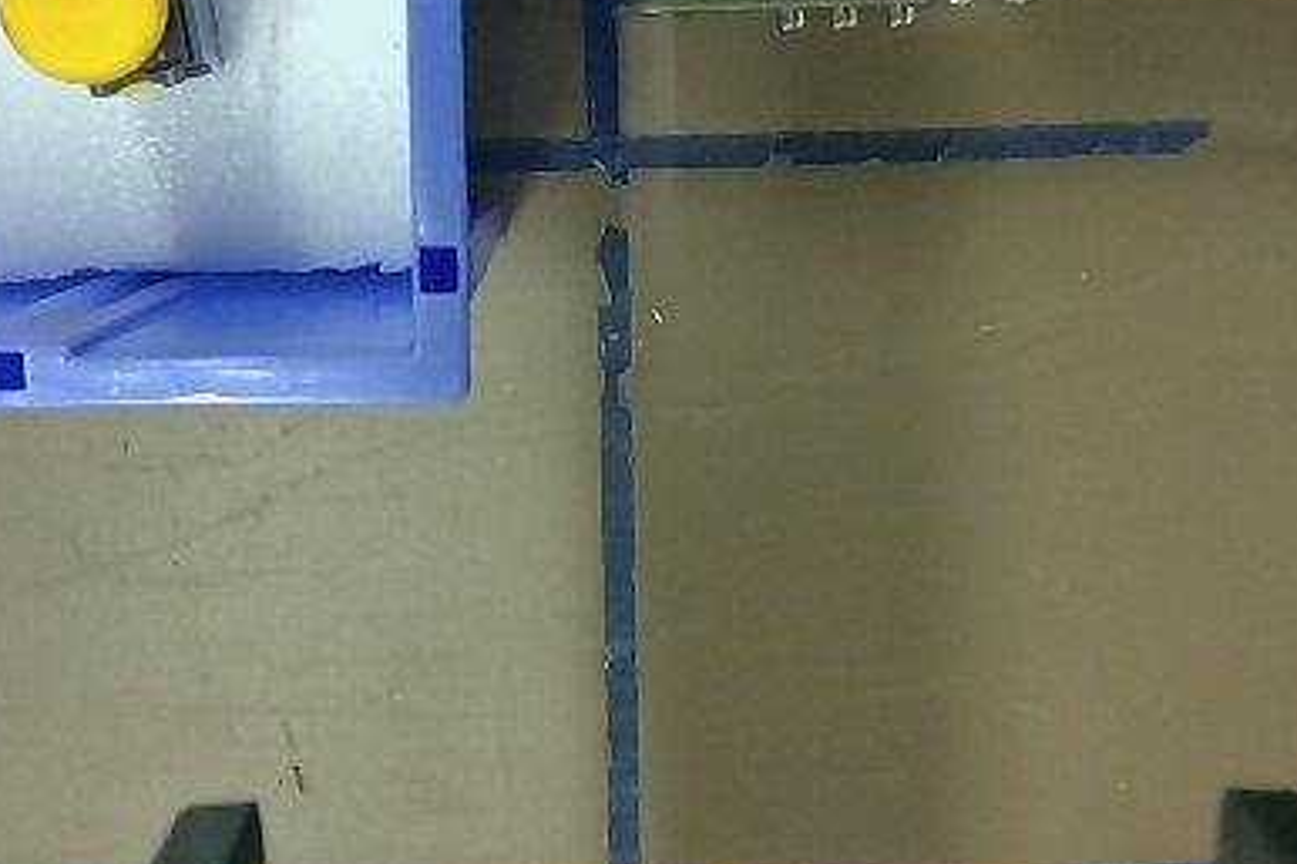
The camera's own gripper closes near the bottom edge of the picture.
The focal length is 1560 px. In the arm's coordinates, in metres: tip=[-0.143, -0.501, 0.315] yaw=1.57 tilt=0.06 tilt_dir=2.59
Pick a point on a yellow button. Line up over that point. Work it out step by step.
Yellow button: at (85, 8)
Going straight down, the gripper lands at: (622, 399)
Error right in the picture ~ -0.126 m
Error up in the picture ~ 0.111 m
Picture right, in the arm's axes = (cos(yaw), sin(yaw)) = (cos(1.57), sin(1.57)) = (0.001, 1.000)
Picture up, in the arm's axes = (-sin(yaw), cos(yaw)) = (-1.000, 0.001)
Move = error right * picture right + error up * picture up = -0.126 * (0.001, 1.000) + 0.111 * (-1.000, 0.001) = (-0.111, -0.126) m
Goal = tip + move = (-0.143, -0.501) + (-0.111, -0.126) = (-0.254, -0.627) m
Length of the move = sqrt((-0.111)**2 + (-0.126)**2) = 0.168 m
Lined up before the move (within 0.02 m)? 0.168 >= 0.02, so no
